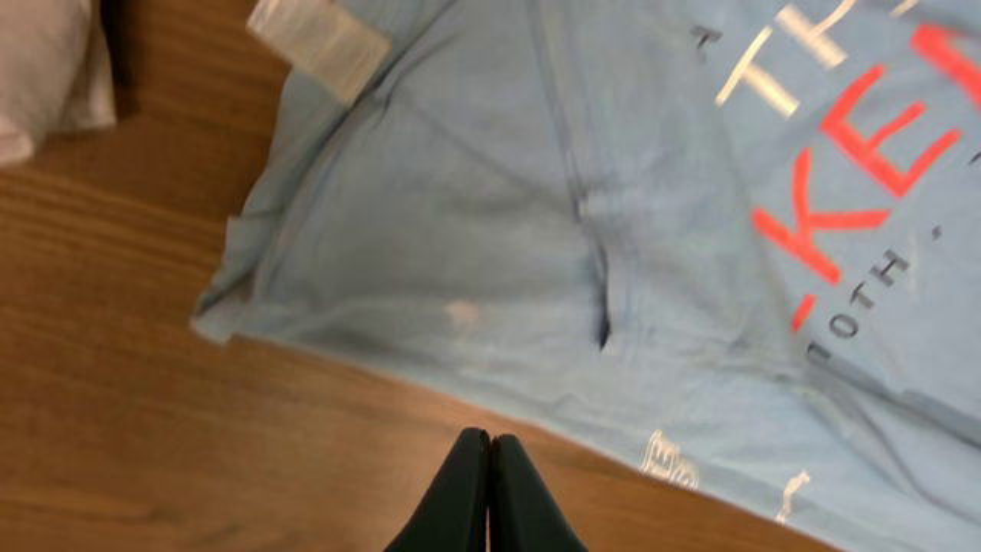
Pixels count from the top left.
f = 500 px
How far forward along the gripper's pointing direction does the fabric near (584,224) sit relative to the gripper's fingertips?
about 12.7 centimeters
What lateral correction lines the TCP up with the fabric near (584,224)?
right: 3.9 centimeters
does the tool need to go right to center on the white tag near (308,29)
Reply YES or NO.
NO
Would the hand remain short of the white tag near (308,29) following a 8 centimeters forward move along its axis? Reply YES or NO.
YES
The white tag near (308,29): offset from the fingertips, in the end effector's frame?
left: 6.6 centimeters, up: 7.4 centimeters and forward: 13.1 centimeters
